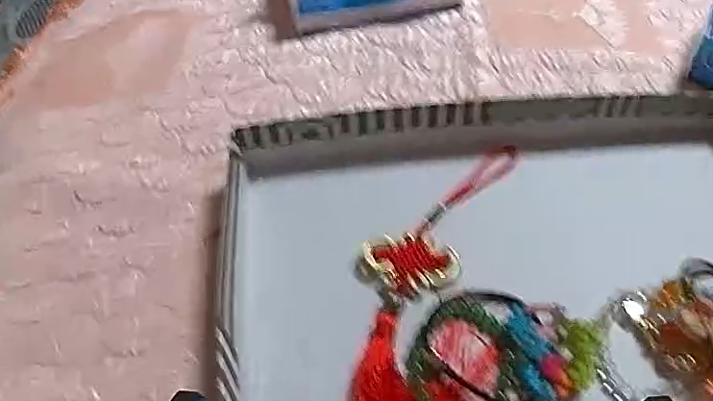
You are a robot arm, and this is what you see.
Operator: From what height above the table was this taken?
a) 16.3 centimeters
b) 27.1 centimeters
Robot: b)
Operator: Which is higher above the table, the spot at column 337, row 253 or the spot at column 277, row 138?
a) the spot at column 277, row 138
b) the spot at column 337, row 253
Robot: a)
